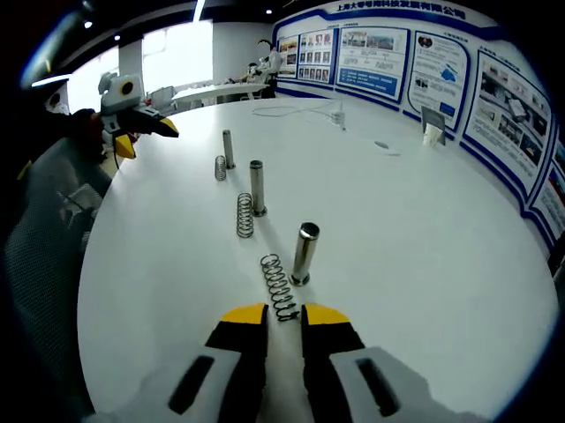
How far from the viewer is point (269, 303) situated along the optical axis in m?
0.125

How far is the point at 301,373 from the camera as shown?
0.288 feet

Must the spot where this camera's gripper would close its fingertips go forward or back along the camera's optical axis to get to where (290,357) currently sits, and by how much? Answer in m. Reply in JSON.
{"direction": "back", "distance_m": 0.029}

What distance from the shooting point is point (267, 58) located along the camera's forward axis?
183.7cm

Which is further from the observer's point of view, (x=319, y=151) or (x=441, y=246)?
(x=319, y=151)

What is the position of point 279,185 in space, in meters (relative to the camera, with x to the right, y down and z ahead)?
(-0.008, -0.039, 0.232)

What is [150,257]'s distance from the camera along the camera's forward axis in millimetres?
142

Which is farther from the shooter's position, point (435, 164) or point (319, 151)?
point (435, 164)

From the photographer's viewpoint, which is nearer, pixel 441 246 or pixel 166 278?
pixel 166 278

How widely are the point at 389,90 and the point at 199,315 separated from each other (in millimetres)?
2505

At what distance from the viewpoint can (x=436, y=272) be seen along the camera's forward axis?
0.141 metres

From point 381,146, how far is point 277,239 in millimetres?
369

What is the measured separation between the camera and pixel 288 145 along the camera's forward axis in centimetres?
32.9

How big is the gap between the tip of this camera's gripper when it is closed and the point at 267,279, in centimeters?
2.6

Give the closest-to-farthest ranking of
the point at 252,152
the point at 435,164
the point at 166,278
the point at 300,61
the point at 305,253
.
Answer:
the point at 305,253 → the point at 166,278 → the point at 252,152 → the point at 435,164 → the point at 300,61

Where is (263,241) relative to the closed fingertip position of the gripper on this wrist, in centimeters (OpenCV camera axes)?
(-2.4, -3.8, 4.2)

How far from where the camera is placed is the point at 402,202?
0.224 m

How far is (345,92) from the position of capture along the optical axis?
2.193m

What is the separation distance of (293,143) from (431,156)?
0.425 metres

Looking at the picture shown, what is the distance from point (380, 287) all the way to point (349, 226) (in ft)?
0.237

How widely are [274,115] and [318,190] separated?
0.397 m

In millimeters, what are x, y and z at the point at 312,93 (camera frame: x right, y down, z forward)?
(489, -2208, 2808)

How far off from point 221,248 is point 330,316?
113 mm

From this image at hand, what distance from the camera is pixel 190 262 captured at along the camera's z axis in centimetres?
14.5

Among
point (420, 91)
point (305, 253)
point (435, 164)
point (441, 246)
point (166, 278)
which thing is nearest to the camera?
point (305, 253)

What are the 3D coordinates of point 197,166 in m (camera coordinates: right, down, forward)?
(-0.141, -0.080, 0.266)

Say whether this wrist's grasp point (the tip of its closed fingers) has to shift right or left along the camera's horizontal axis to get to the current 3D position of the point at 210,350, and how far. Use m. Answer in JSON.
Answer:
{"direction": "left", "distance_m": 0.033}
